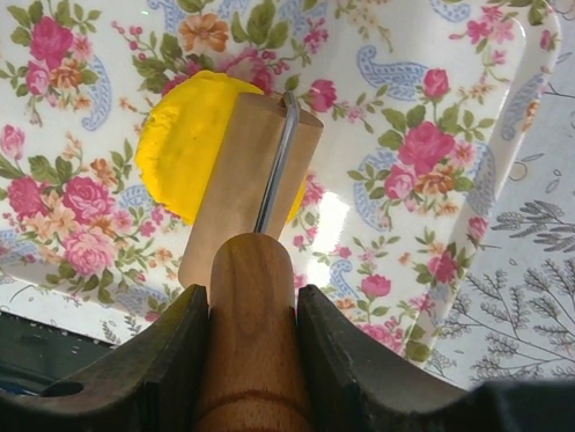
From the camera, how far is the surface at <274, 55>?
~9.8 inches
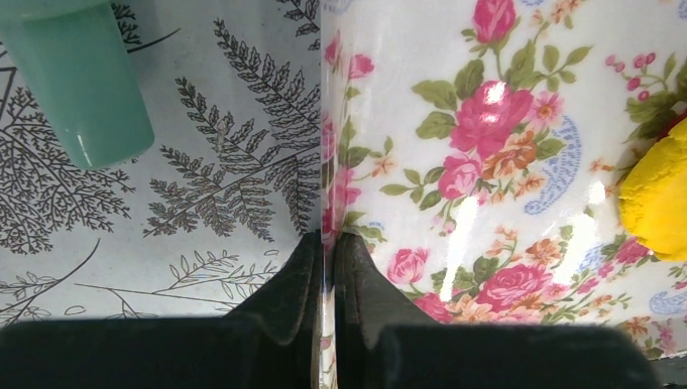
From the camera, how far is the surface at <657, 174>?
~5.7 inches
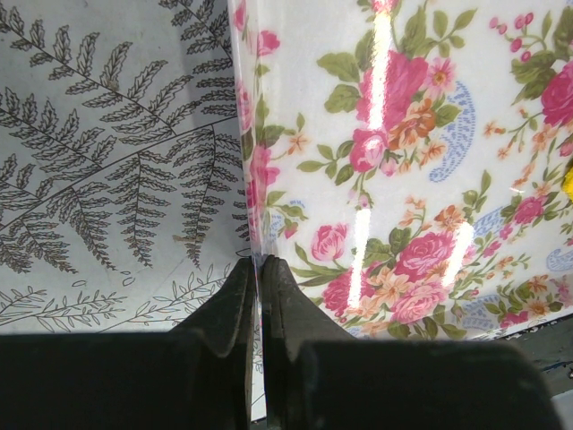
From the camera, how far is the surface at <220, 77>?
~4.4 inches
